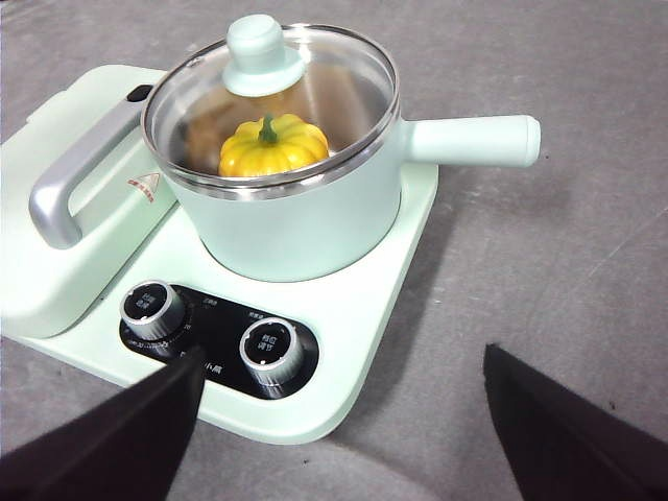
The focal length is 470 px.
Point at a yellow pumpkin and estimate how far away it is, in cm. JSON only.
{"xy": [269, 145], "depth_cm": 31.4}
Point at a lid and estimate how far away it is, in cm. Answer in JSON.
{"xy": [326, 75], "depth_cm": 31.6}
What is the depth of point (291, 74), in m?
0.267
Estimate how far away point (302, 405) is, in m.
0.256
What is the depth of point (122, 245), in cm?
32.5
